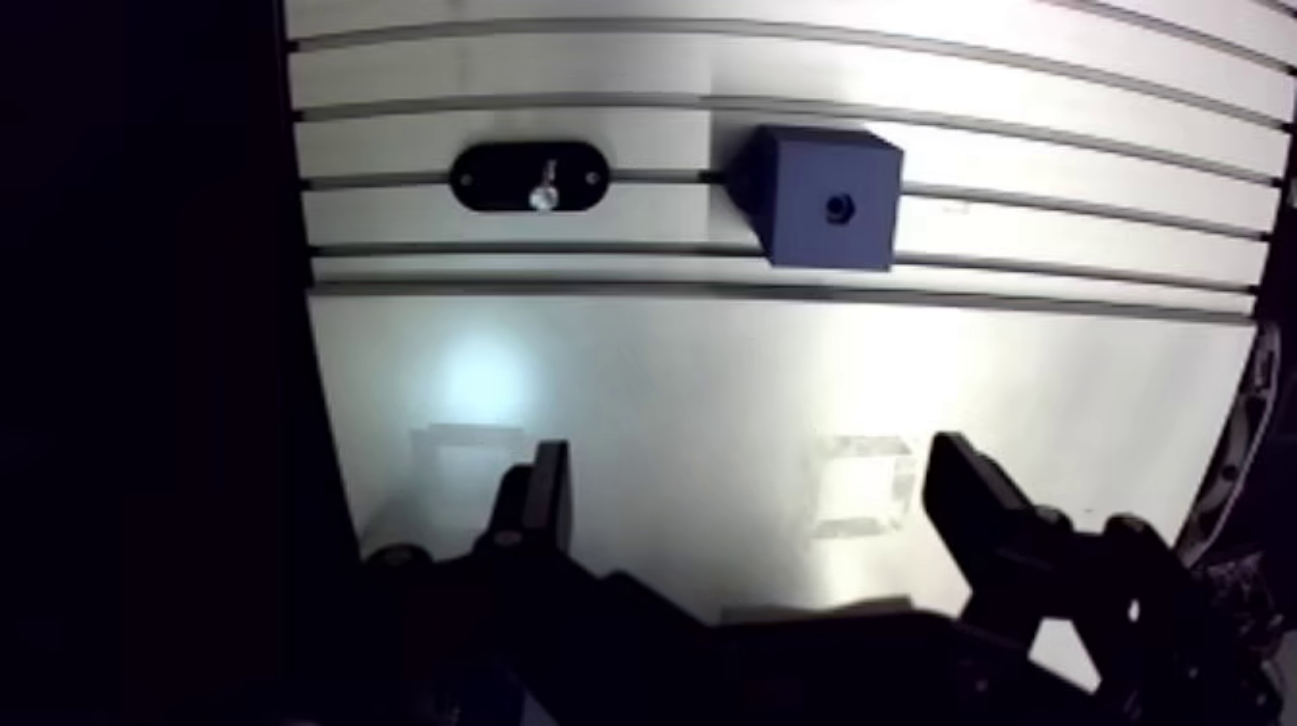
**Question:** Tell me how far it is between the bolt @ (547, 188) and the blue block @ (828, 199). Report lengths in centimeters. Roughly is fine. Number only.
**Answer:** 16

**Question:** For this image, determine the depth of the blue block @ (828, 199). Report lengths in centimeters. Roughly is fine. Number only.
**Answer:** 41

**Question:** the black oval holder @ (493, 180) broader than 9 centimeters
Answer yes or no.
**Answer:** no

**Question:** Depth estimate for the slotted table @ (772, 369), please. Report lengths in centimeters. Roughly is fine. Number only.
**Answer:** 52

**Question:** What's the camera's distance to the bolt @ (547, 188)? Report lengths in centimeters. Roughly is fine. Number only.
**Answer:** 43

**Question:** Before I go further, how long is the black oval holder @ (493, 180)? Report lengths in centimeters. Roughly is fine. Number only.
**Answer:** 11

